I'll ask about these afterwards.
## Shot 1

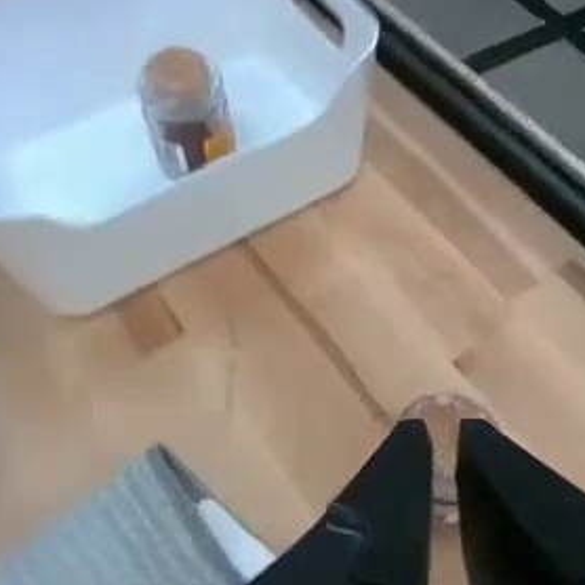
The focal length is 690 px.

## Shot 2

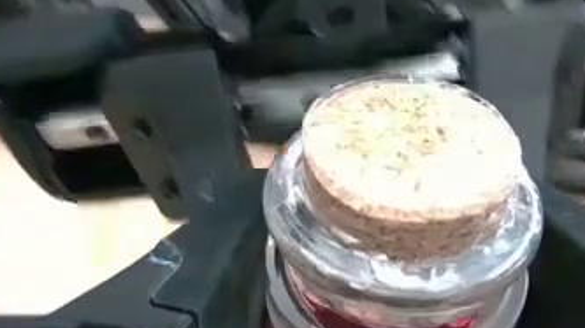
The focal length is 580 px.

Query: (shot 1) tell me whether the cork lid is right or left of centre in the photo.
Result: Left.
